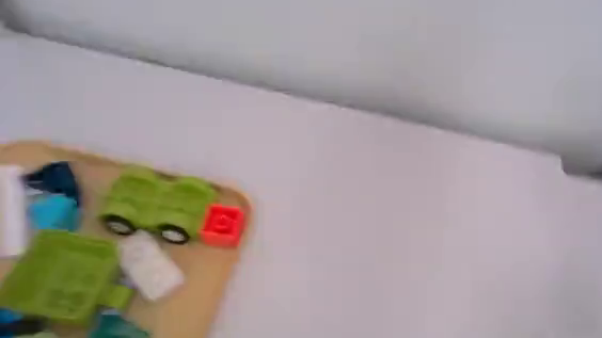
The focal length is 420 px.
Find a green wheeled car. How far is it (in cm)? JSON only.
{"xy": [159, 204], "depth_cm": 37.5}
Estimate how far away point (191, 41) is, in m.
0.52
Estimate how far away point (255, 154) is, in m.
0.46
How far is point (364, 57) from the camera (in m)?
0.49
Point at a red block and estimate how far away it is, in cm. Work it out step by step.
Position in the image: (223, 226)
Opposite edges: (219, 247), (224, 204)
Span in the image = √((224 − 219)² + (247 − 204)²) = 43 px
True span ≈ 3.9 cm
Distance from the camera = focal length × true span ÷ span in the image = 420 × 3.9 ÷ 43 = 38.1 cm
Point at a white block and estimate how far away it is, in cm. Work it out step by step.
Position in the image: (151, 267)
Opposite edges: (130, 281), (163, 251)
Span in the image = √((163 − 130)² + (281 − 251)²) = 45 px
True span ≈ 3.5 cm
Distance from the camera = focal length × true span ÷ span in the image = 420 × 3.5 ÷ 45 = 32.7 cm
